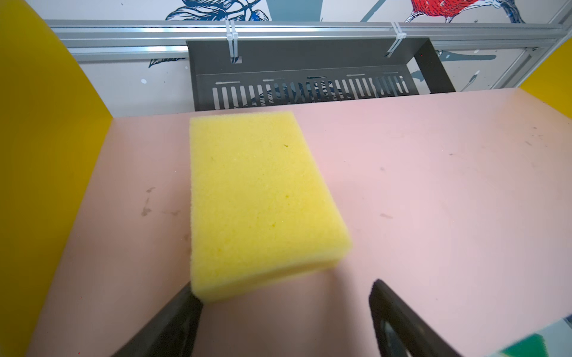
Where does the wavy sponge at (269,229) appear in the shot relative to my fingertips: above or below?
Above
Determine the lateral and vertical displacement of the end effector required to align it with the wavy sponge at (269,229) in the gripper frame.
7 mm to the left and 25 mm up
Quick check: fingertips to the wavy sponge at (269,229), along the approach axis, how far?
9 mm
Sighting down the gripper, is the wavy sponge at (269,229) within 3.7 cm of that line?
Yes
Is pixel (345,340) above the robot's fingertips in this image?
No
